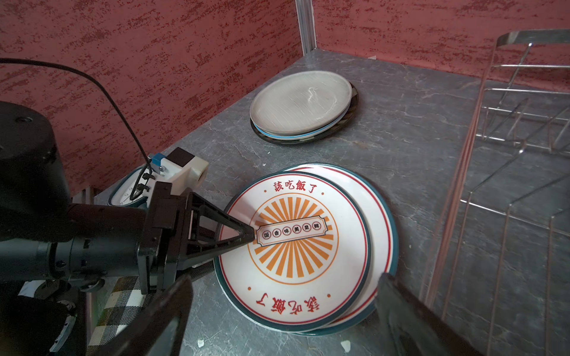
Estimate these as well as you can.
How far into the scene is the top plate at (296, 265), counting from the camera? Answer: It's about 229 millimeters away.
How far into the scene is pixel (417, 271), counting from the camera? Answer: It's about 216 millimeters away.
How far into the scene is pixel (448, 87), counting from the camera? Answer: It's about 377 millimeters away.
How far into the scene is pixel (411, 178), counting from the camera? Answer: It's about 285 millimeters away.
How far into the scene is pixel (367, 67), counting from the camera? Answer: It's about 492 millimeters away.
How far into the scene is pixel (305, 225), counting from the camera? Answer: It's about 254 millimeters away.
